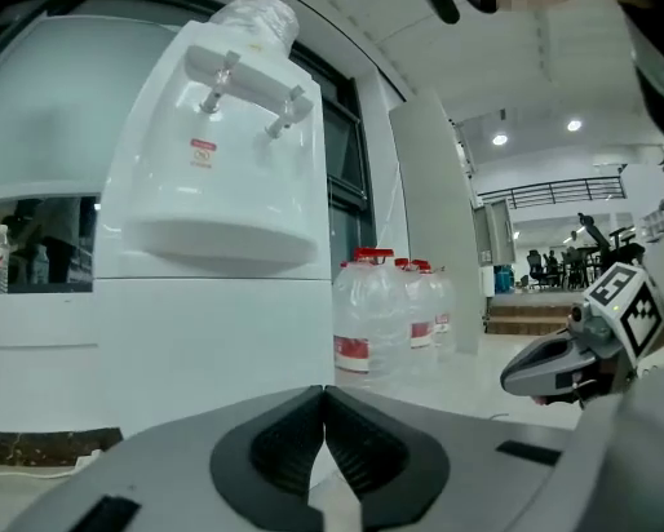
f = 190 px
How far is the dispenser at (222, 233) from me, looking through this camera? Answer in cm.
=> 17.2
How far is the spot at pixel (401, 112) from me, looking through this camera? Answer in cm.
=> 133.8
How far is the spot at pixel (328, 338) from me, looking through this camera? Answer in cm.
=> 29.2
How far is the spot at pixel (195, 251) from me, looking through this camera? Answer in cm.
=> 16.2
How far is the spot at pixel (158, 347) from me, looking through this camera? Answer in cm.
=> 12.8
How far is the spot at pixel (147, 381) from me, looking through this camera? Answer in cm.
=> 11.3
